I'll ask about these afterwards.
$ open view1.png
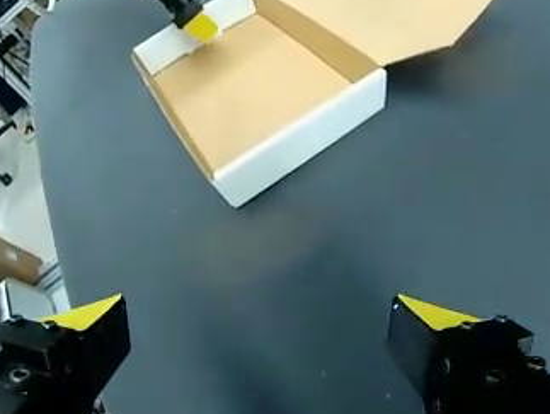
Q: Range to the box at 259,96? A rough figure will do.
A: roughly 296 mm
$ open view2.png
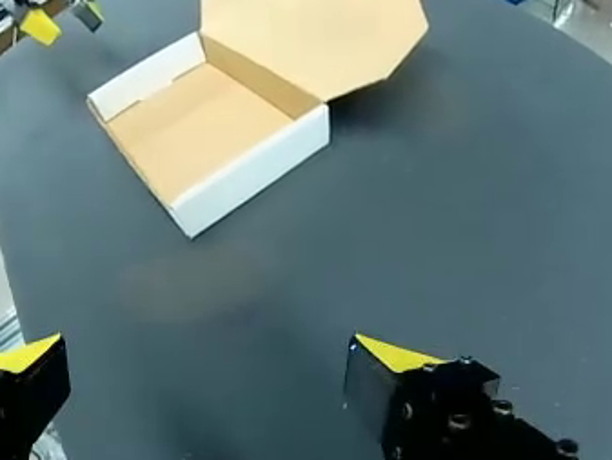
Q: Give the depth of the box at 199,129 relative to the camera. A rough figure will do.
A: roughly 335 mm
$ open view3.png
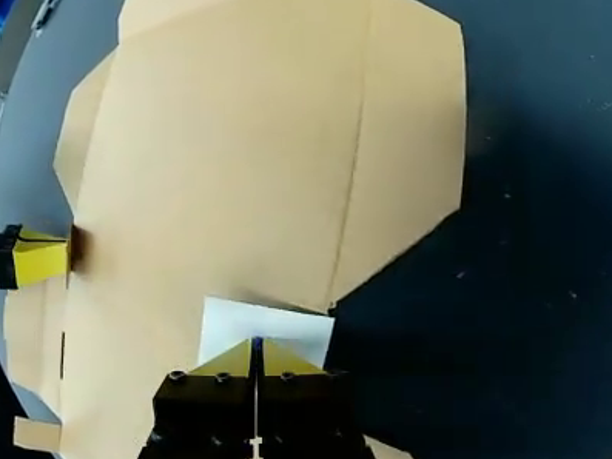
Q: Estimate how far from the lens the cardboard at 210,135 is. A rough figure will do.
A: roughly 135 mm
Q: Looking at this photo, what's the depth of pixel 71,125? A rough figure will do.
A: roughly 192 mm
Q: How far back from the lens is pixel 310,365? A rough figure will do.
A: roughly 88 mm
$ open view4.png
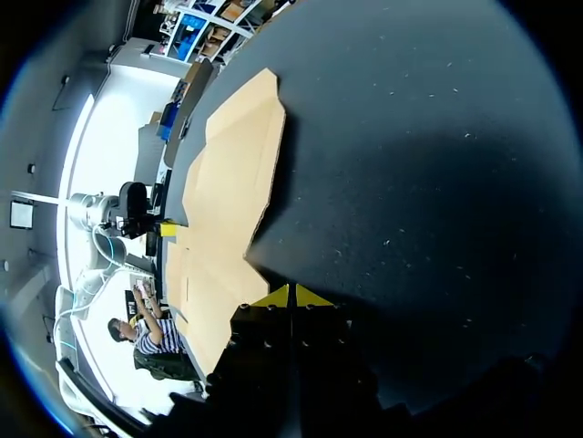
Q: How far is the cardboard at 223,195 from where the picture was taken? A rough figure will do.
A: roughly 188 mm
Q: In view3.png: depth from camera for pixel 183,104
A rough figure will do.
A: roughly 145 mm
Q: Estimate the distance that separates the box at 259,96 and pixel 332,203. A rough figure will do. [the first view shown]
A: roughly 120 mm
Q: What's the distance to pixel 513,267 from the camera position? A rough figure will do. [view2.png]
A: roughly 242 mm
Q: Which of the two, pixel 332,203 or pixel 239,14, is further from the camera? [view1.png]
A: pixel 239,14
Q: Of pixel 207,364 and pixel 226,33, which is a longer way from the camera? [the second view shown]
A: pixel 226,33
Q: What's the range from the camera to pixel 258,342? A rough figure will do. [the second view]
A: roughly 232 mm
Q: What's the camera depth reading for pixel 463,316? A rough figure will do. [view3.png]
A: roughly 89 mm
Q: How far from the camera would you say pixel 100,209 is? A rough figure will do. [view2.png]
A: roughly 297 mm
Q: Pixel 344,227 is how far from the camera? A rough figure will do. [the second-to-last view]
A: roughly 106 mm
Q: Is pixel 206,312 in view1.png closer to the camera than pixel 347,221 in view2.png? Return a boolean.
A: true
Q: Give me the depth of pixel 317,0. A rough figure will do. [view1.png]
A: roughly 270 mm
